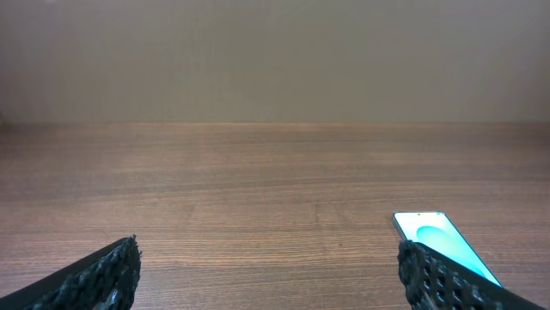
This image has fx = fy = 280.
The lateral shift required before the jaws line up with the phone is 18.4 centimetres to the right.
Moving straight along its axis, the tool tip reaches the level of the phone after 19.6 centimetres.
